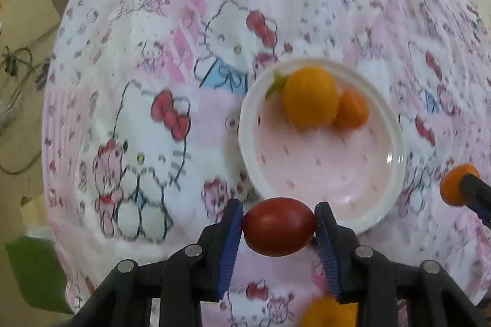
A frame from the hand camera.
Question: In a camera coordinate system whose z axis points into the scene, would the large orange at column 310, row 96 sit at a lower z than the dark tomato at column 279, row 225?
Options: no | yes
Answer: no

Question: Working up from the photo's lower edge, would the dark tomato at column 279, row 225 be met later than the large orange at column 310, row 96?
Options: no | yes
Answer: no

Question: Dragging both straight at the camera, does the large orange at column 310, row 96 reach it after the dark tomato at column 279, row 225?
Options: yes | no
Answer: yes

